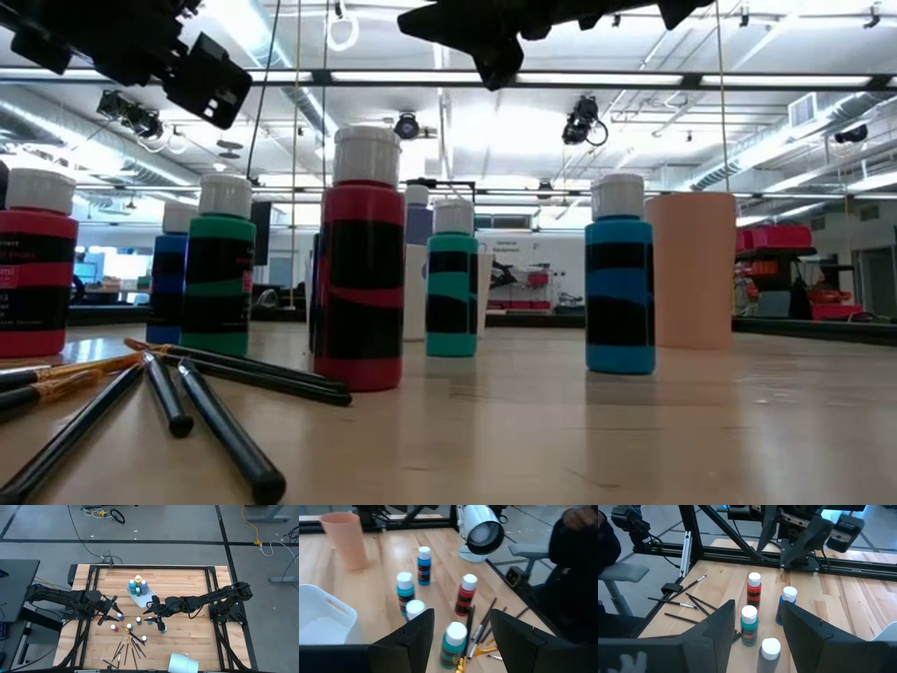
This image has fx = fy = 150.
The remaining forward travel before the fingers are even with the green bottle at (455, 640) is 6.1 cm.
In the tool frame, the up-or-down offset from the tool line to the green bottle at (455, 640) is 6.9 cm down.
